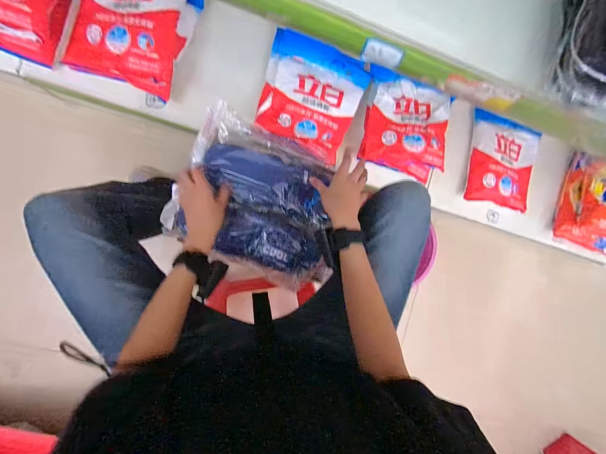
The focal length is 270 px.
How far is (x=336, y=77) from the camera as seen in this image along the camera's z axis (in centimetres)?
76.3

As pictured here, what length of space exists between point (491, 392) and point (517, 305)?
0.603 meters

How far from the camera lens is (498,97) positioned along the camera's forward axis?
0.362 metres

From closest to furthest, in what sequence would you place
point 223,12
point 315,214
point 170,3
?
point 315,214 < point 170,3 < point 223,12

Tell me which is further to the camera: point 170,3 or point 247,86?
point 247,86

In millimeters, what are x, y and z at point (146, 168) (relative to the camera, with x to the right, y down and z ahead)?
(-522, -196, 908)

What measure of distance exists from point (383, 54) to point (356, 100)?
1.523 ft

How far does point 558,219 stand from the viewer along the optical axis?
94.1 centimetres

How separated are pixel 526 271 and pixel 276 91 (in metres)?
1.415

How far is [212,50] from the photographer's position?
794mm

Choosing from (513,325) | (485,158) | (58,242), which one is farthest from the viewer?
(513,325)

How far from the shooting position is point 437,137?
80.1 cm

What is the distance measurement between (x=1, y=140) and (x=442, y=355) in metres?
2.327

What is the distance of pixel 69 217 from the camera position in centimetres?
40.2

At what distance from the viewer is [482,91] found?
35.8 cm

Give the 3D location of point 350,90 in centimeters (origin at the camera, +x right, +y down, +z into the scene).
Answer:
(13.2, -38.6, 76.9)

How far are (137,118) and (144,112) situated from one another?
0.041m

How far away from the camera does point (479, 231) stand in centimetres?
124.5

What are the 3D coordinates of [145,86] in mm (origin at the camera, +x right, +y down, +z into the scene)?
(-401, -360, 695)

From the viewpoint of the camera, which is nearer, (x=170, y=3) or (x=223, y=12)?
(x=170, y=3)

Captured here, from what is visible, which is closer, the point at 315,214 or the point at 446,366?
the point at 315,214

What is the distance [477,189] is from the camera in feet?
2.874

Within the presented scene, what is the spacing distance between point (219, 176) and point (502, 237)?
4.027ft
